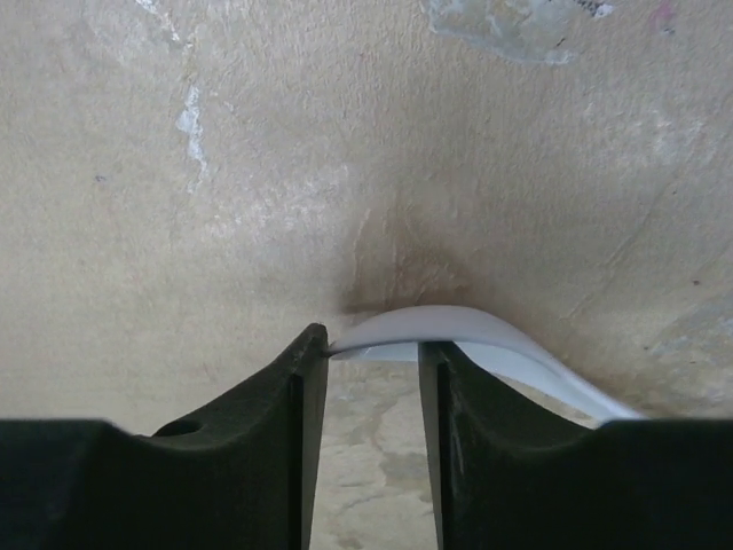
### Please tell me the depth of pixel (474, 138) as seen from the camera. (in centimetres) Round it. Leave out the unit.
12

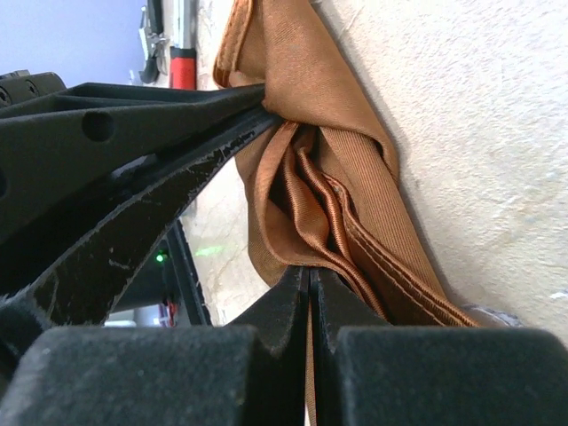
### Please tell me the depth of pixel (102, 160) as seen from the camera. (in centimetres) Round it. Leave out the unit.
10

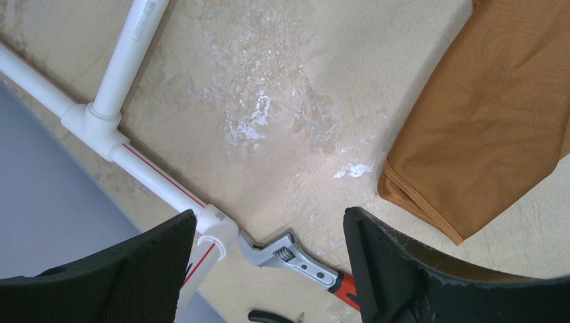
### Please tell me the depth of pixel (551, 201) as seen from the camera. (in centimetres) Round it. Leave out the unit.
25

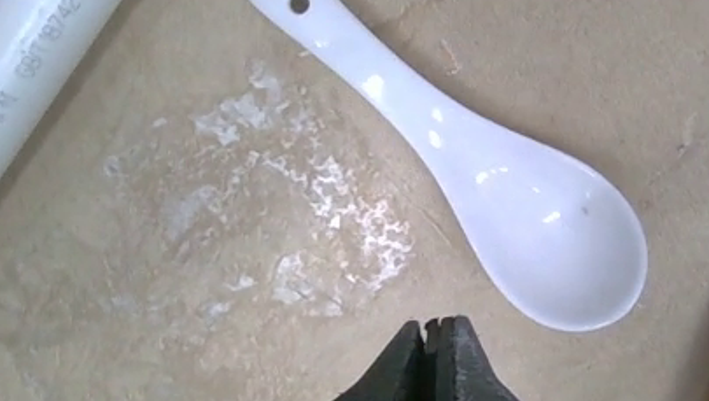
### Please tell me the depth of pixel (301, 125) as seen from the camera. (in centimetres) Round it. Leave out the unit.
22

